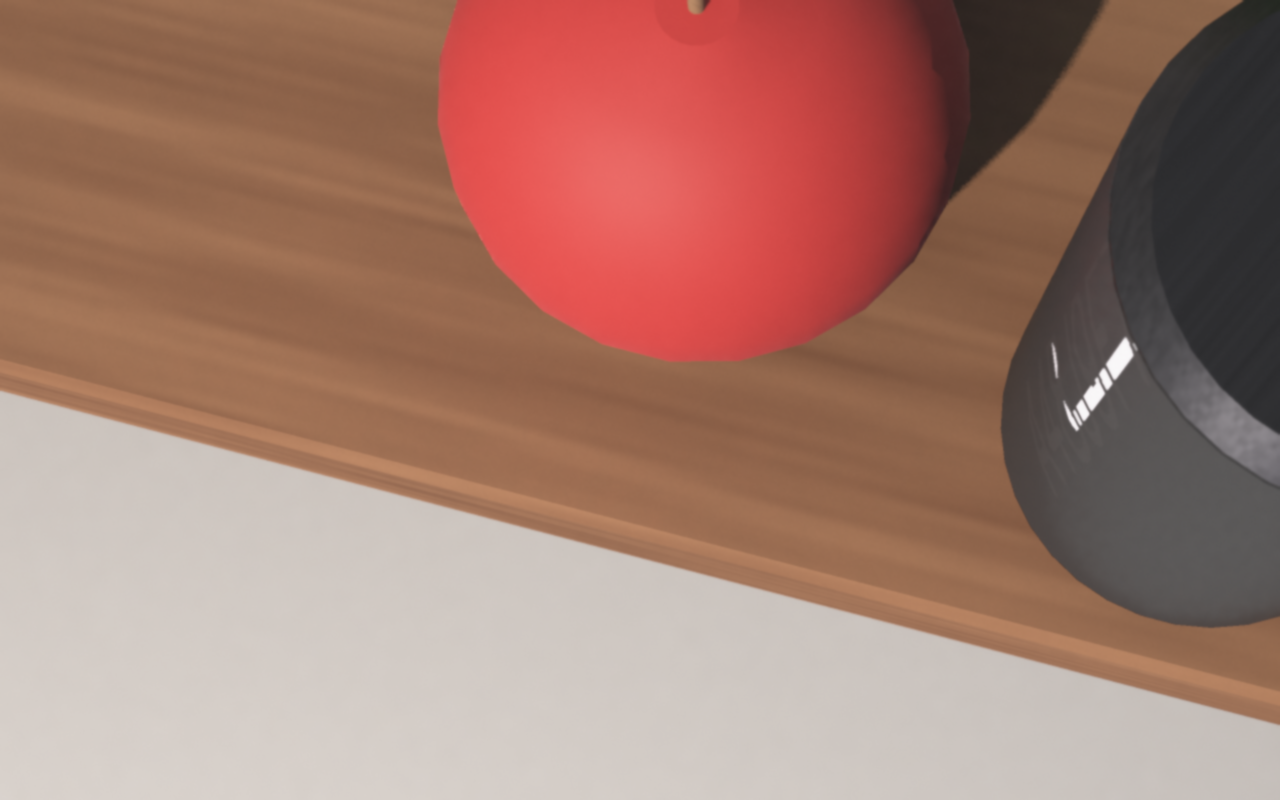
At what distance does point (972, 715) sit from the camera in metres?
1.146

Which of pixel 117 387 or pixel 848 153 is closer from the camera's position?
pixel 848 153

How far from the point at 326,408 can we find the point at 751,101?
0.108 meters

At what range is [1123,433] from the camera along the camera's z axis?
0.895 ft

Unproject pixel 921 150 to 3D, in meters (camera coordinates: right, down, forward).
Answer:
(0.041, -0.036, 0.316)

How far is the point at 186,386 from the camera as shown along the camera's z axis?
1.230 feet

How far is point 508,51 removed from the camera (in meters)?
0.312

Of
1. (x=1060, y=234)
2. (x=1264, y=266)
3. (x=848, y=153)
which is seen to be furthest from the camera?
(x=1060, y=234)

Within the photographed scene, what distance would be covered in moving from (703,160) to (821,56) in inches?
0.87

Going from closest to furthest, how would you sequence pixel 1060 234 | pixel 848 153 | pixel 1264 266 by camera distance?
pixel 1264 266, pixel 848 153, pixel 1060 234

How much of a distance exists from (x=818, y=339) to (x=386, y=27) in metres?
0.095

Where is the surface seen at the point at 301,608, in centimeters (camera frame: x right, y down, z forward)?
(-18.3, 11.2, 117.6)

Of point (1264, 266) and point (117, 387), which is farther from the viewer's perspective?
point (117, 387)

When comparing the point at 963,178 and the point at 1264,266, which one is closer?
the point at 1264,266

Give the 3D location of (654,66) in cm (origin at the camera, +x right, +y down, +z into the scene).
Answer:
(0.2, -4.6, 30.3)

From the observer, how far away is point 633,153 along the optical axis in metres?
0.305

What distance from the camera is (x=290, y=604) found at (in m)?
1.177

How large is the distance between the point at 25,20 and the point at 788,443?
156 mm

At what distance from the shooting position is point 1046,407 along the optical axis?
311mm

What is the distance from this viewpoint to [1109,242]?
251mm

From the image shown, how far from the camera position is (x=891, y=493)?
0.365 meters

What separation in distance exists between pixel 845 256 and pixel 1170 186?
0.075 metres

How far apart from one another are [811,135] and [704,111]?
1.6cm
